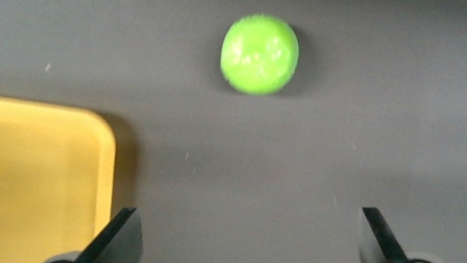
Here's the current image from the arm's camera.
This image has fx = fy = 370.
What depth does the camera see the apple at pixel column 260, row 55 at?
About 30.8 cm.

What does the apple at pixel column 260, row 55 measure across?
About 6.7 cm.

